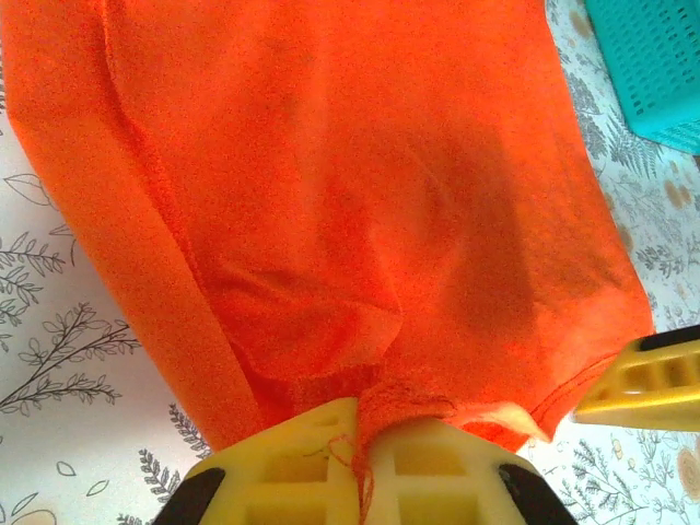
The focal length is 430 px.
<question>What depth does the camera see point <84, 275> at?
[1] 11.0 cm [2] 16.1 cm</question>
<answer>[2]</answer>
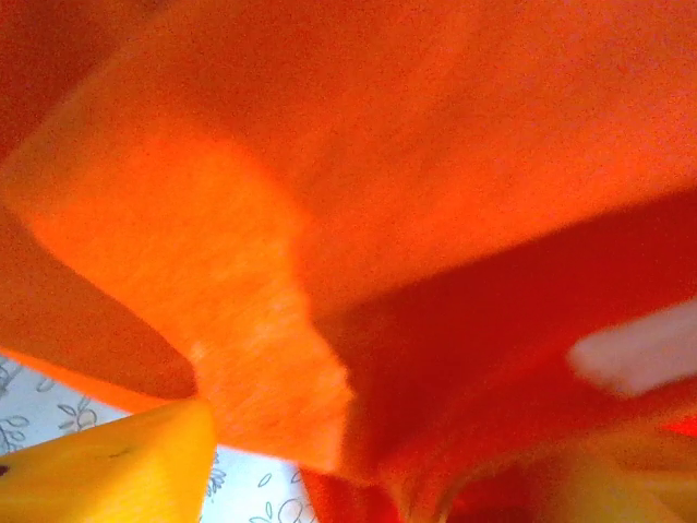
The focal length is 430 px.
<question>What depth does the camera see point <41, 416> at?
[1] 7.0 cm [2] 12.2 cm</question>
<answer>[2]</answer>
